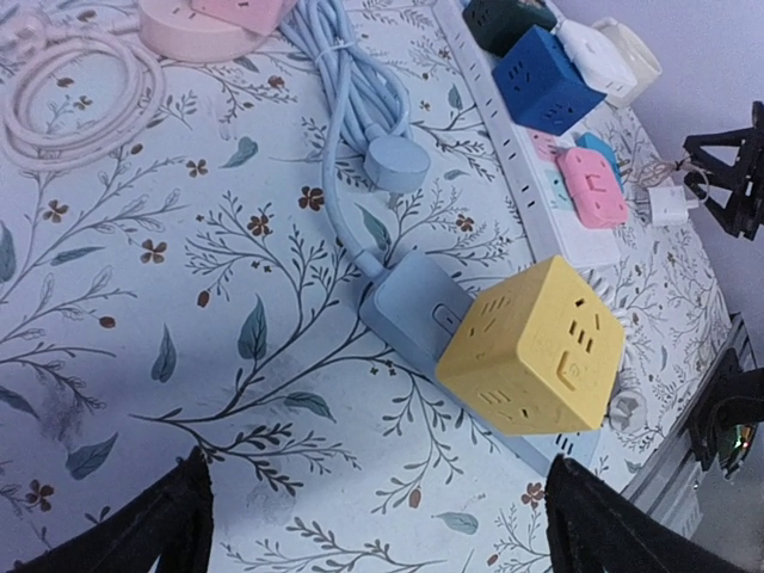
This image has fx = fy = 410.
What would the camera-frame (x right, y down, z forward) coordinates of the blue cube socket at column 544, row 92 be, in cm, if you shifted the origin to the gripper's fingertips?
(11.8, -18.6, 15.9)

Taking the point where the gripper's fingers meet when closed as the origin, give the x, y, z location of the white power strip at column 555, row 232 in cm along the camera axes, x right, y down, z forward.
(12.2, -8.5, 16.8)

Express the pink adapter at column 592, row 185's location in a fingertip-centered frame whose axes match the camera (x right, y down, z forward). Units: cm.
(16.3, -12.4, 18.1)

